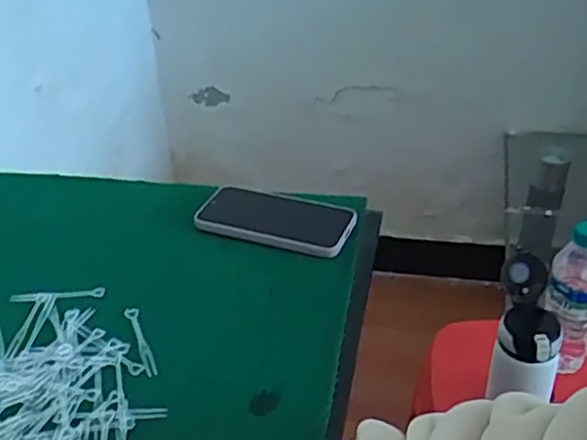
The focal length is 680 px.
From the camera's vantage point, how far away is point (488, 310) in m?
1.752

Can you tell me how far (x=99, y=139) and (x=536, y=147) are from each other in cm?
91.2

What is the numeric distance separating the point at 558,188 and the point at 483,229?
0.251 metres

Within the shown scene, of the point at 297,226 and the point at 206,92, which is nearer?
the point at 297,226

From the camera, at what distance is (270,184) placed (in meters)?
1.845

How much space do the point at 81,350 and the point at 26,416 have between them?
71 millimetres

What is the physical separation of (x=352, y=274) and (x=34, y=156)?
2.501 feet

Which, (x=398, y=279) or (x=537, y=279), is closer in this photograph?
(x=537, y=279)

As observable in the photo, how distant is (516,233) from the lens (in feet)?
5.315

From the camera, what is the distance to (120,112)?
143.8 cm

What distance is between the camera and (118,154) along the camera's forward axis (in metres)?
1.470

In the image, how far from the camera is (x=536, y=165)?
1.471 meters

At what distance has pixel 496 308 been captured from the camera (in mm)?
1734

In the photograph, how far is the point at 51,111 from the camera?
1196 millimetres

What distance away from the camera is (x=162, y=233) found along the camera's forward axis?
0.696 meters

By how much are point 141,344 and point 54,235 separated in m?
0.212

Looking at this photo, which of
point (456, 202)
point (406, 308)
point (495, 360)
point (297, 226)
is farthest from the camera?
point (406, 308)

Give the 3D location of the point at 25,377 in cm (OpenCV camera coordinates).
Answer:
(-21.4, 12.5, 53.8)

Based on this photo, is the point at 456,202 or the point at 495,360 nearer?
the point at 495,360

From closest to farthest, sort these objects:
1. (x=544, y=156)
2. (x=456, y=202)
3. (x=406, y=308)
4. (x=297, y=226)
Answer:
1. (x=297, y=226)
2. (x=544, y=156)
3. (x=456, y=202)
4. (x=406, y=308)

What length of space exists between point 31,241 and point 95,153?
2.356 feet

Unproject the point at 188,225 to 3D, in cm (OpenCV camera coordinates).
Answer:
(-10.6, 0.6, 69.1)

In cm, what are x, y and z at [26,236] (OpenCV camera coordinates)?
(-28.1, 1.8, 71.3)
